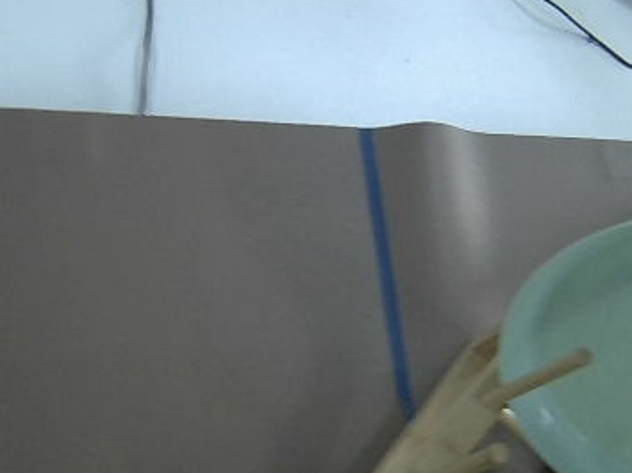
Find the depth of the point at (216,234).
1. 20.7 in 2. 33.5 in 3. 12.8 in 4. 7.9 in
1. 20.7 in
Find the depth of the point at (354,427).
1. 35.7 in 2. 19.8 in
2. 19.8 in
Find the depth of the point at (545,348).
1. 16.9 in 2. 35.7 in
1. 16.9 in
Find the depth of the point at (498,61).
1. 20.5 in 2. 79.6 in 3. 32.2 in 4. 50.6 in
3. 32.2 in
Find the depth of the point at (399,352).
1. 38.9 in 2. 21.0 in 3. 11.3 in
2. 21.0 in
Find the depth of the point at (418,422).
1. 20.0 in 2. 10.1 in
1. 20.0 in
